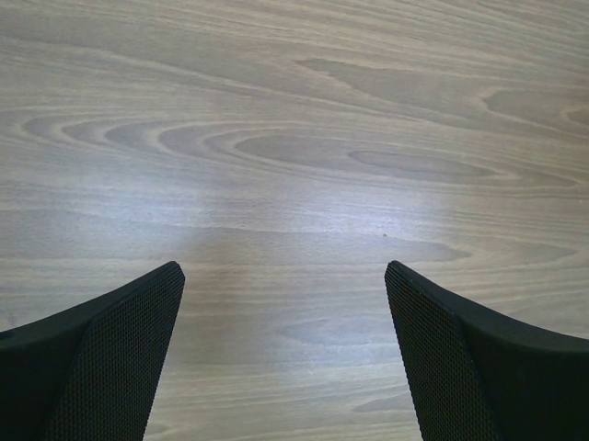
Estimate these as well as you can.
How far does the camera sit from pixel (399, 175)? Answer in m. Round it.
Pixel (399, 175) sits 0.32 m from the camera.
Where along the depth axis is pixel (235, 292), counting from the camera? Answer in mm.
Along the camera's viewing axis, pixel (235, 292) is 279 mm out.
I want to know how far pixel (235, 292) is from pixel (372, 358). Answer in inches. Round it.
Pixel (235, 292) and pixel (372, 358) are 5 in apart.
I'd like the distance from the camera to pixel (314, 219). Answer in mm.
From the viewpoint of this photo, pixel (314, 219) is 298 mm away.
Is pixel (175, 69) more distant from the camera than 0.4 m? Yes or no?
No
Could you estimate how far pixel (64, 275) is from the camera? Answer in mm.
From the lens, pixel (64, 275) is about 247 mm away.
